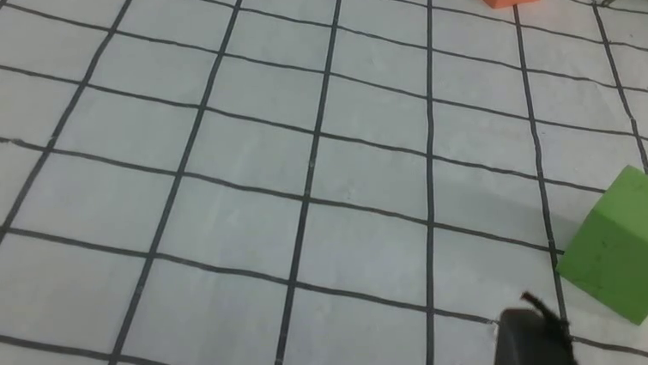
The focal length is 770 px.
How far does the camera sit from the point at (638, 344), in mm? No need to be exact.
around 274 mm

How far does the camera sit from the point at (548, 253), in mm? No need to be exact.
around 297 mm

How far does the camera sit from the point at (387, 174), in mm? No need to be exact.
around 311 mm

